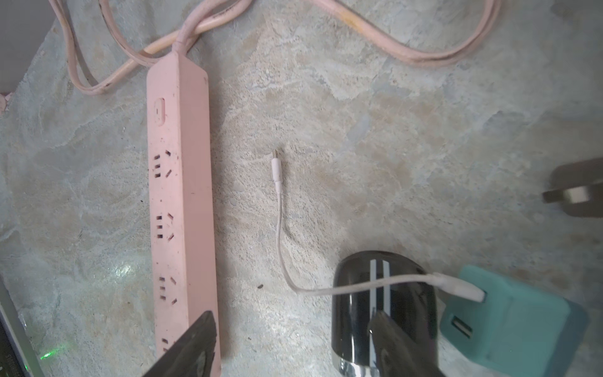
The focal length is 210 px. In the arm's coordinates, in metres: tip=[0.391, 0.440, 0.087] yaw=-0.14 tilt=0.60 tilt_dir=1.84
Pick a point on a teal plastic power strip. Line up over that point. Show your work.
Teal plastic power strip: pixel (518, 333)
Spot straight below the gripper: (315, 281)
Error right in the picture ≈ 0.102 m
Error up in the picture ≈ -0.006 m
Picture right, in the arm's axes = (cos(yaw), sin(yaw)) = (cos(-0.14), sin(-0.14)) = (0.990, -0.140)
Picture up, in the arm's axes = (-sin(yaw), cos(yaw)) = (0.140, 0.990)
Move = error right × picture right + error up × picture up = 0.102 × (0.990, -0.140) + (-0.006) × (0.140, 0.990) = (0.100, -0.020) m
Goal = tip + move = (0.391, 0.440) + (0.100, -0.020) = (0.491, 0.420) m
Distance to move = √(0.100² + (-0.020)²) = 0.102 m
Already lined up (within 0.02 m)? 0.102 ≥ 0.02, so no
